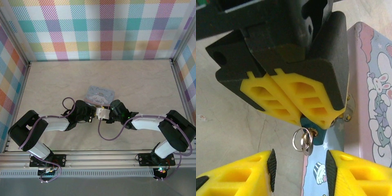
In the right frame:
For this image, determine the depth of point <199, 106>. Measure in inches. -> Roughly 5.2 inches.
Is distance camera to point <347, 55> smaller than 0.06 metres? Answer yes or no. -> No.
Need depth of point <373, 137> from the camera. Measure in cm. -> Roughly 11.4 centimetres.
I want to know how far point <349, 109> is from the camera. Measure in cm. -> Roughly 12.4 centimetres.
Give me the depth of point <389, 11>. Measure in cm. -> Roughly 38.1 centimetres.
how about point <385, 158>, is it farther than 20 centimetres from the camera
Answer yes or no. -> No.
